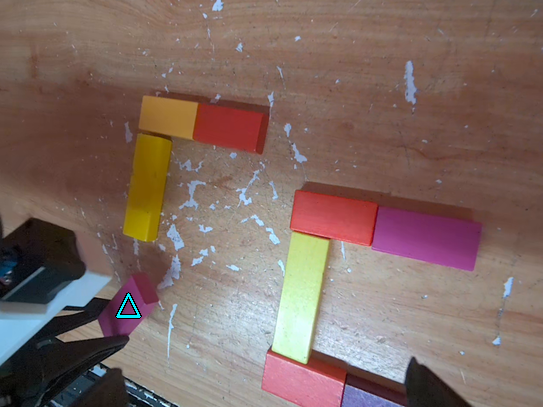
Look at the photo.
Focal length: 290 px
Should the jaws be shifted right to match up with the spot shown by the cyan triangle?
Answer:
no
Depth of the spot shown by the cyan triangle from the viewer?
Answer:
26.3 centimetres
